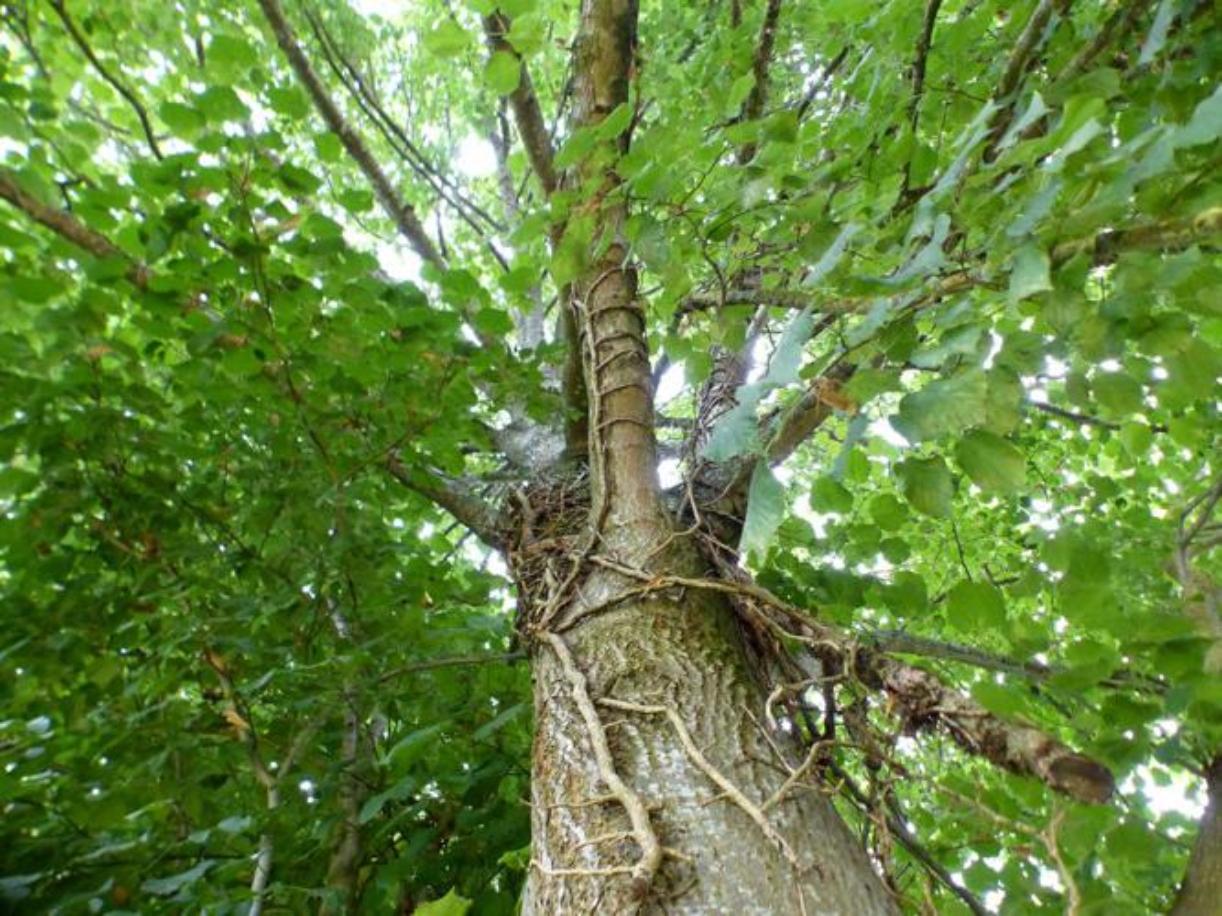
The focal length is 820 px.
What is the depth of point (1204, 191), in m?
1.03
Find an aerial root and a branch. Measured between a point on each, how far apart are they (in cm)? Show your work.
Aerial root: at (611, 783), depth ≈ 125.9 cm
Branch: at (907, 687), depth ≈ 138.1 cm
Difference in the image plane ≈ 51.5 cm
Depth difference = 138.1 - 125.9 = 12.2 cm
Distance = √(difference in the image plane² + depth difference²) = √(51.5² + 12.2²) = 52.9 cm
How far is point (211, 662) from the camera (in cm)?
189.3
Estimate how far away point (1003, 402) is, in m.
1.22
